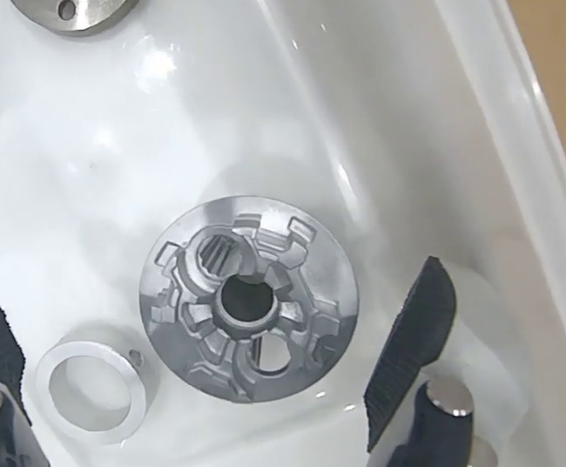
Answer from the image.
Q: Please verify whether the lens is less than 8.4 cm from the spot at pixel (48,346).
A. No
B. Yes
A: A
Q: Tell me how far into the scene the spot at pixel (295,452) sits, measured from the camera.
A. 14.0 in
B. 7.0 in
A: B
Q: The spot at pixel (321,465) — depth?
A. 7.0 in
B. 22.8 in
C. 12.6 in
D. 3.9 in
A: A
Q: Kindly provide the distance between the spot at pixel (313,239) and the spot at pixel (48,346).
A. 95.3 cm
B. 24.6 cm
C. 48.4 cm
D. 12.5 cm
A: D
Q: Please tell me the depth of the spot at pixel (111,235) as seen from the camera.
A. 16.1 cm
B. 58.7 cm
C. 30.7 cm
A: A
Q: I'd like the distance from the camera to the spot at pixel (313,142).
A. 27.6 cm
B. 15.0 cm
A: B
